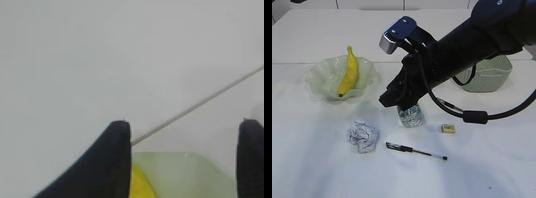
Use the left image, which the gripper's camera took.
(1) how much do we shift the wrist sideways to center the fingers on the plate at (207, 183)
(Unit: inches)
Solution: right 1.1
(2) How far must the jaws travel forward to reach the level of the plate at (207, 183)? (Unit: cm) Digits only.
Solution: 21.6
